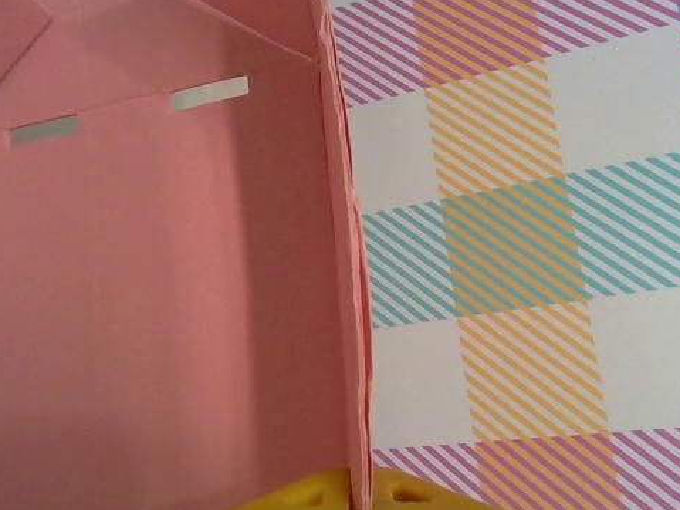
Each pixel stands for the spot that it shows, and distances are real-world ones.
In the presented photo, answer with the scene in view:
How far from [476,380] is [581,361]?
2.70 inches

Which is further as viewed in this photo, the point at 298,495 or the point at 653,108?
the point at 653,108

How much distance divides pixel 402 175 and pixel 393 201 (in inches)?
0.79

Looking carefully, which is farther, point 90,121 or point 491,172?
point 491,172

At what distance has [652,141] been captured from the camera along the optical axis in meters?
0.361

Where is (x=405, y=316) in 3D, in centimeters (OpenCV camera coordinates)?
(4.7, 4.4, 39.8)

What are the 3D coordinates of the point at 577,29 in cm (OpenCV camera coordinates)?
(16.4, -15.5, 38.9)

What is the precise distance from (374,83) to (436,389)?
0.234 m

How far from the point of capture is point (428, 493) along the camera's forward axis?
0.253 feet

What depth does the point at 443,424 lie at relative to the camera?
0.377 metres

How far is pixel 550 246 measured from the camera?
373mm

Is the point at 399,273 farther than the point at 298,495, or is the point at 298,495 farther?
the point at 399,273

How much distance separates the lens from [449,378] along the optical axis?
0.381 m

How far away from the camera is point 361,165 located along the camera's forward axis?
0.426m

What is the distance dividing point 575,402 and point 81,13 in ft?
1.109

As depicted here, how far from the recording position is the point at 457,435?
0.373 m

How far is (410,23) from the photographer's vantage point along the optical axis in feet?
1.417

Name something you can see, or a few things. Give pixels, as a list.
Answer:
- paper box [144,317]
